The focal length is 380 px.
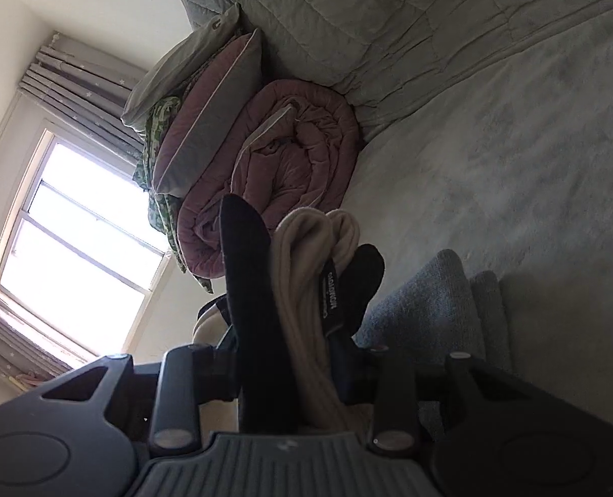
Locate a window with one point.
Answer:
(69, 238)

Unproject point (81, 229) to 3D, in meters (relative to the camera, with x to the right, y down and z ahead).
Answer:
(-1.625, -0.135, 2.383)

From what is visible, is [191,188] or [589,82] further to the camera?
[191,188]

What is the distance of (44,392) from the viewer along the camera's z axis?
6.1cm

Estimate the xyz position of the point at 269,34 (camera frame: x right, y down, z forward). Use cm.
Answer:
(-7.4, -46.1, 71.3)

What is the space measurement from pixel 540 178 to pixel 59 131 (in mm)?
2826

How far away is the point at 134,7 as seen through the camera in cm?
116.6

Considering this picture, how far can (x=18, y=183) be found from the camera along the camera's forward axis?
2.127 meters

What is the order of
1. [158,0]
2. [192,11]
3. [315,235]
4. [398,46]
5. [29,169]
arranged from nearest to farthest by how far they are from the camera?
1. [315,235]
2. [398,46]
3. [192,11]
4. [158,0]
5. [29,169]

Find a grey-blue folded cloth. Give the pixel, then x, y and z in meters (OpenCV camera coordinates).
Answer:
[433, 303], at (0.057, 0.025, 0.161)

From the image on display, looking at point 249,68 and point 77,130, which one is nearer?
point 249,68

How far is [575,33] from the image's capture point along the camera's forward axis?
0.173 meters

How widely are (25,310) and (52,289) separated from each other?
335 millimetres

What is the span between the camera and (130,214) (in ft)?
8.021

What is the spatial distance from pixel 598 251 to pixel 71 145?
2852 millimetres

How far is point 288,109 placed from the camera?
0.735 metres

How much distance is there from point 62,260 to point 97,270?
0.313 metres

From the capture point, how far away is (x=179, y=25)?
3.890ft

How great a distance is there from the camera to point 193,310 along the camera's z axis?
2390 mm
